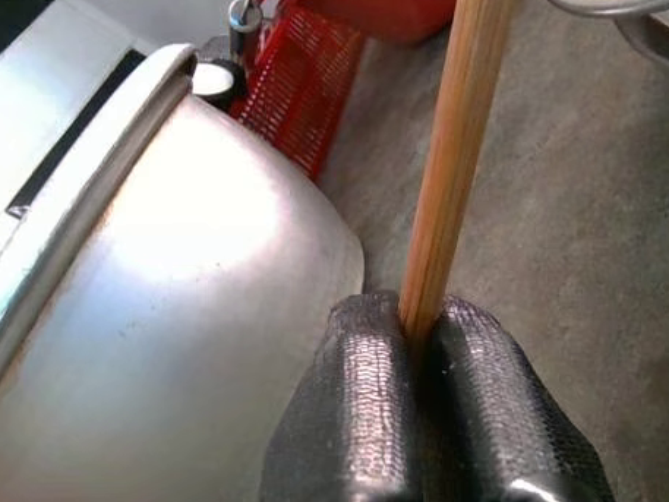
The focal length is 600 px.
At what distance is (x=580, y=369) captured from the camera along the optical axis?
135 millimetres

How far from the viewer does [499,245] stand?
19.3cm

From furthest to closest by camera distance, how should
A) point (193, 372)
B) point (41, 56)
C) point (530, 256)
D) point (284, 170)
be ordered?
point (41, 56) > point (284, 170) > point (193, 372) > point (530, 256)

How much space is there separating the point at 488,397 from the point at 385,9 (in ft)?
1.076

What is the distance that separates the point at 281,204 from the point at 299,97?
27.5 cm

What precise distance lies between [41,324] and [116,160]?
5.6cm

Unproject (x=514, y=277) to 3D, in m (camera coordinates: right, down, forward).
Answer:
(0.054, 0.008, 0.176)

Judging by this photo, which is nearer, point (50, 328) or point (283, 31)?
point (50, 328)

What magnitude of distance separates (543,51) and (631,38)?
4.48 inches

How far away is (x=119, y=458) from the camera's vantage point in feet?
0.673

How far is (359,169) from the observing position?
1.312 feet

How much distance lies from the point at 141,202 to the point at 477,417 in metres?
0.165

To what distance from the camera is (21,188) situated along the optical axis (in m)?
0.623

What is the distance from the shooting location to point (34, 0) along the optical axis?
28.48 inches

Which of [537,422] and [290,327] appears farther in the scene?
[290,327]

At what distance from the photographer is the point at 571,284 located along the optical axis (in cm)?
15.2

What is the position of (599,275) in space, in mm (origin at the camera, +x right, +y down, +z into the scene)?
(66, 6, 145)

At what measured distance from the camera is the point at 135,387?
200 mm

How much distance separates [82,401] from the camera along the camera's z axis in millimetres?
194

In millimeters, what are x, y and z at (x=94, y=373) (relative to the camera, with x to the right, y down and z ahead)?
(-77, 40, 193)

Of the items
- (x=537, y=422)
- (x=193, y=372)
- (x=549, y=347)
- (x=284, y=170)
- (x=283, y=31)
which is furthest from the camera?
(x=283, y=31)

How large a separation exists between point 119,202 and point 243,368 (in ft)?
0.236

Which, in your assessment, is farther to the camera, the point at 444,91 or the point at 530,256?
the point at 530,256
